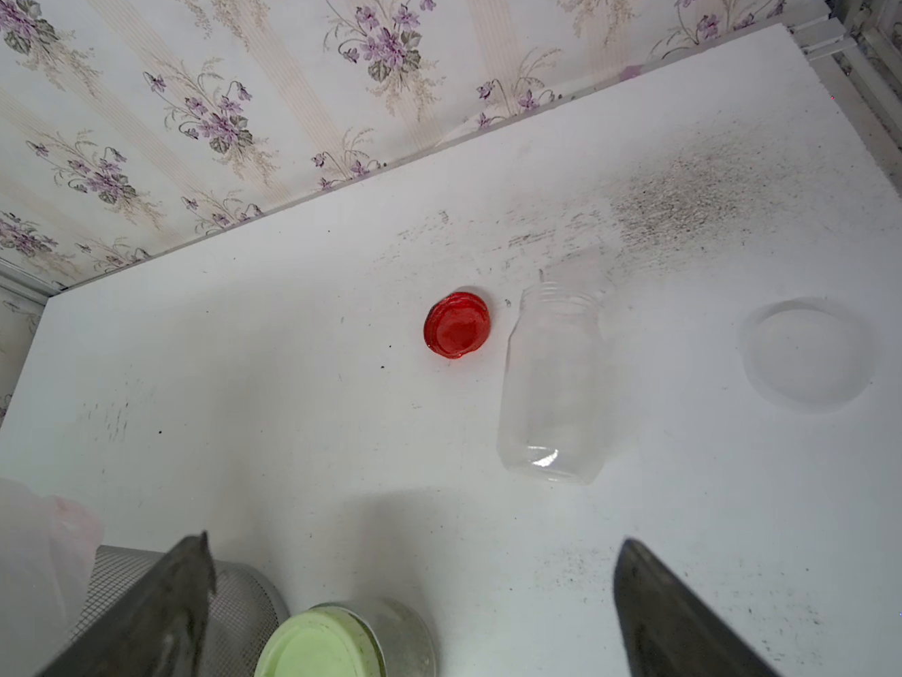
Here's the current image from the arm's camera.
If the photo were a map with north at the top, would the pale green lid at pixel column 318, row 673 be south of the jar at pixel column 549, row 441? Answer in JSON.
Answer: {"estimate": "yes"}
Suppose the image is mirrored top-to-bottom; is the jar then positioned higher in it than the red lid at pixel column 459, row 321? Answer in JSON.
Answer: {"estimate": "yes"}
Suppose you skip the pale green lid at pixel column 318, row 673 except when it is farther from the camera than the red lid at pixel column 459, row 321. Do you skip the pale green lid at pixel column 318, row 673? Answer in JSON.
Answer: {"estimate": "yes"}
Seen from in front of a backlit sign showing this photo, does the jar appear to the left or right of the pale green lid at pixel column 318, row 673? Answer in JSON.
Answer: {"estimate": "right"}
If the pale green lid at pixel column 318, row 673 and the red lid at pixel column 459, row 321 were towed in a line straight toward the camera, would the pale green lid at pixel column 318, row 673 be in front? Answer in JSON.
Answer: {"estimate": "yes"}
If you cropped inward from the left edge of this photo, which would be cut off first, the pale green lid at pixel column 318, row 673 or the jar? Answer in JSON.
Answer: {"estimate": "the pale green lid"}
